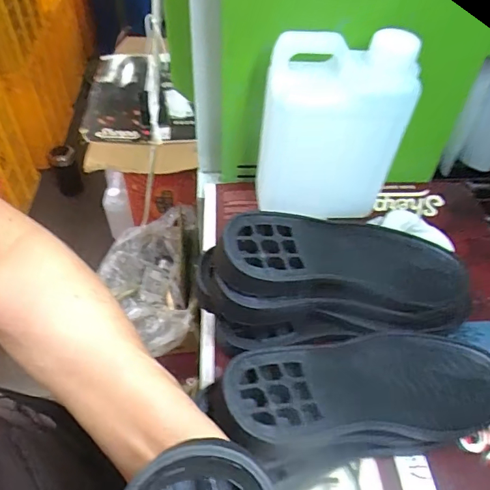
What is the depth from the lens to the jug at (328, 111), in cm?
44.7
